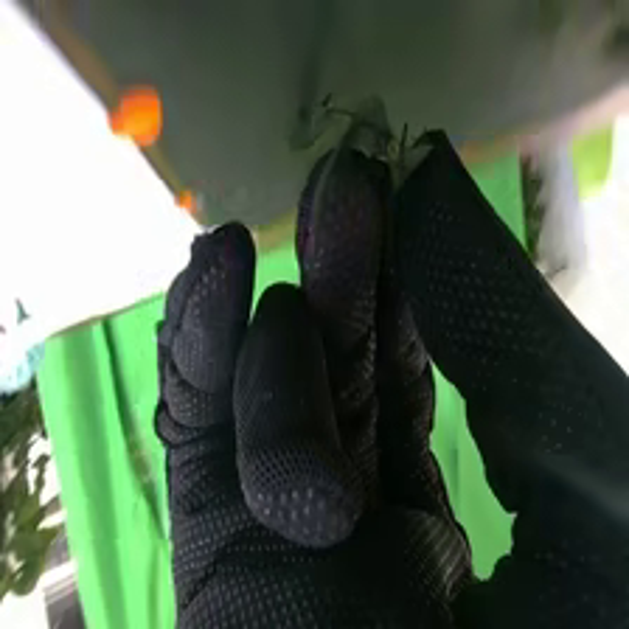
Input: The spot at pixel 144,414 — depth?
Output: Around 1.23 m.
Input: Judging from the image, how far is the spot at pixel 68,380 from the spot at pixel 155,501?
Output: Around 0.40 m.
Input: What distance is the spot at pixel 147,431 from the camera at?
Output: Around 1.23 m.
